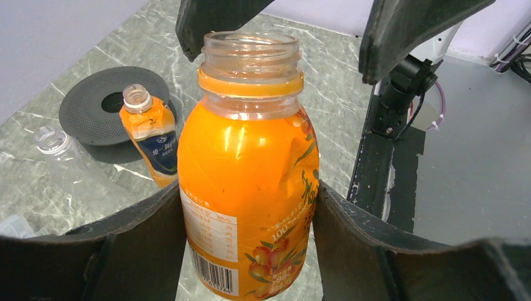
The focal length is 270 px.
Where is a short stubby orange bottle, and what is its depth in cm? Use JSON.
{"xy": [248, 153], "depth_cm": 9.2}
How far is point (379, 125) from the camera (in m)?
0.579
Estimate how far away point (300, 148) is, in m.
0.102
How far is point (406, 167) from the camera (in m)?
0.532
